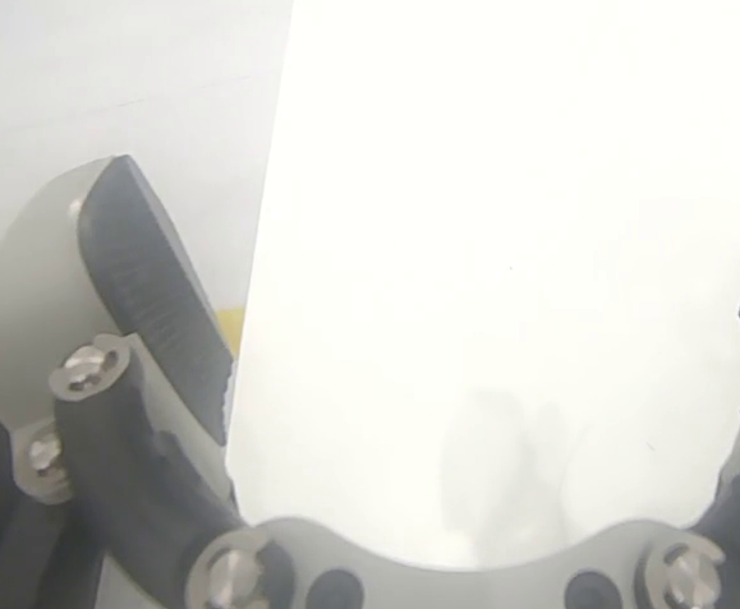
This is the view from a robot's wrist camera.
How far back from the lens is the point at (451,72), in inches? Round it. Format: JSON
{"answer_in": 13}

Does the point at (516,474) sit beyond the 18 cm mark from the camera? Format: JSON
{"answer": true}

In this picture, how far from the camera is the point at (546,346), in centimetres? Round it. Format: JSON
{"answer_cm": 25}

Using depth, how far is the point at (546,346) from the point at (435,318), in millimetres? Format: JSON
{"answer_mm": 51}

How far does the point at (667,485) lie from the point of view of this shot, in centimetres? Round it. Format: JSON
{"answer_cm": 22}

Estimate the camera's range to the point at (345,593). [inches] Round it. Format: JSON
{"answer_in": 3}

